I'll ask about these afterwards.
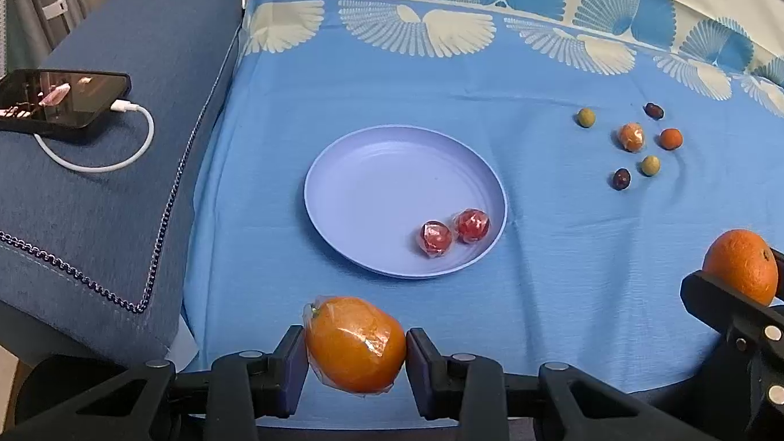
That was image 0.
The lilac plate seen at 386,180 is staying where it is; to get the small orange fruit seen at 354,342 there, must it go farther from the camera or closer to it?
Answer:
farther
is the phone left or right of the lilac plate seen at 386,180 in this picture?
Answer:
left
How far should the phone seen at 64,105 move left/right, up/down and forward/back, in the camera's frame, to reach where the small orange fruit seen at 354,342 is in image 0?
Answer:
right: 23.3 cm; down: 13.5 cm; back: 13.7 cm
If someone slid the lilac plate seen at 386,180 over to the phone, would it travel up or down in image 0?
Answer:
up
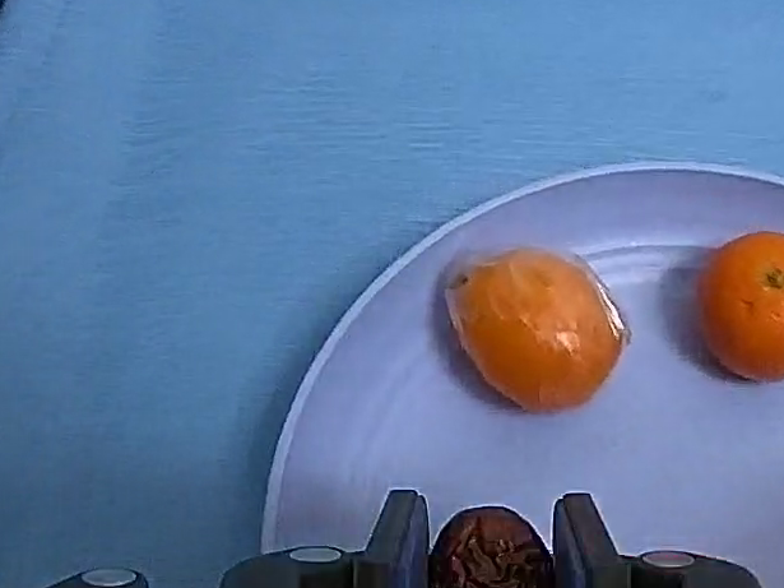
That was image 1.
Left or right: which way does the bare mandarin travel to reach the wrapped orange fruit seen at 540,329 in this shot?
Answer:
left
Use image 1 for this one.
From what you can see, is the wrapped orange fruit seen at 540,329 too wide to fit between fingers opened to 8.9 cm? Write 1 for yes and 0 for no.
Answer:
0
